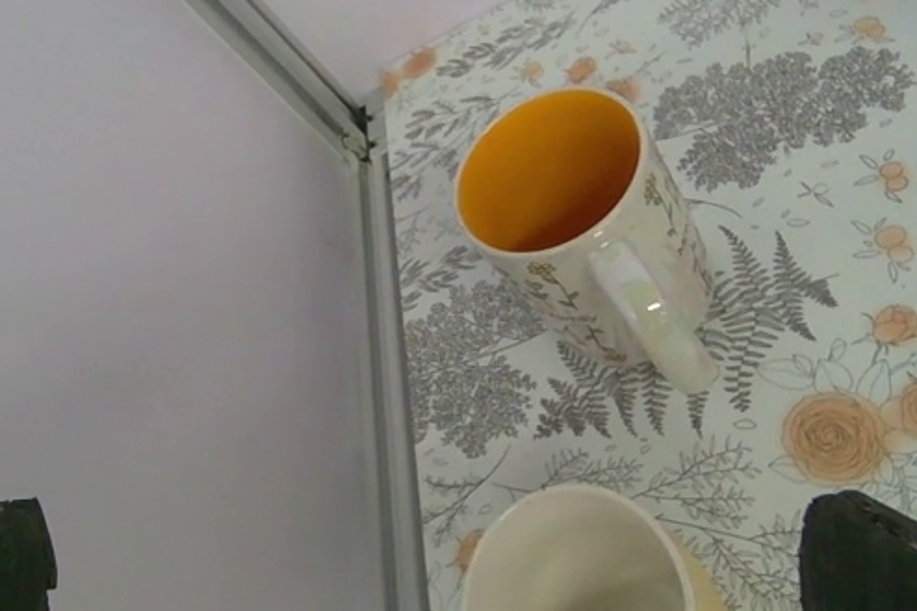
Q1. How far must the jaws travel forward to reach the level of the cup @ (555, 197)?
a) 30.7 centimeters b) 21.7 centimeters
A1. a)

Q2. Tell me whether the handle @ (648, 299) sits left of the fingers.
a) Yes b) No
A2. b)

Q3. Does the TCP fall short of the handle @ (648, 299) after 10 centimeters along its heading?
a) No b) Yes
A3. b)

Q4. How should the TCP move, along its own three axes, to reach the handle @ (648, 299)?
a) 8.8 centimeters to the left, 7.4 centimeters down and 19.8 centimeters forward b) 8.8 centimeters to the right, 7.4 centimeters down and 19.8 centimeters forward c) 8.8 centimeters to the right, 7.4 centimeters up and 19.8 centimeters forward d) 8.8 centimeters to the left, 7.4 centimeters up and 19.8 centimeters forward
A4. b)

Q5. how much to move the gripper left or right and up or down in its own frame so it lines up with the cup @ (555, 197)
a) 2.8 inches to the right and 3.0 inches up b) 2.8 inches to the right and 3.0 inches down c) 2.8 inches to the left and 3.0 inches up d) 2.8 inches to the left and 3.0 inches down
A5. b)

